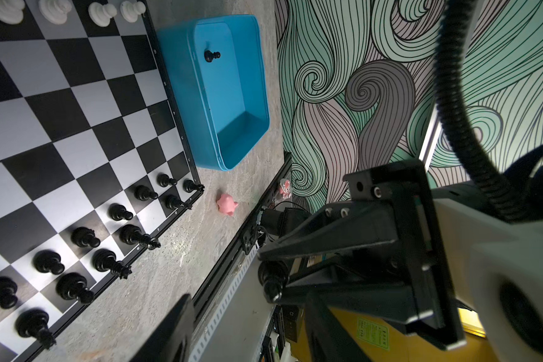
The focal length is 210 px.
If a scanner swept across the photo starting from its right edge, which would it reach first, the pink pig figurine or the black pawn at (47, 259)? Answer: The pink pig figurine
If the image's left-right axis were reversed, which side of the black pawn would the pink pig figurine be on: left or right? Answer: Left
Would swinging the camera right bring the board at (71, 133) closer to the middle of the image? Answer: No
If the board at (71, 133) were pushed sideways toward the image's middle, would it go left or right? Answer: Right
If something moved straight from the lens to each object at the same pace, which trip, to the black pawn or the pink pig figurine, would be quicker? Answer: The black pawn
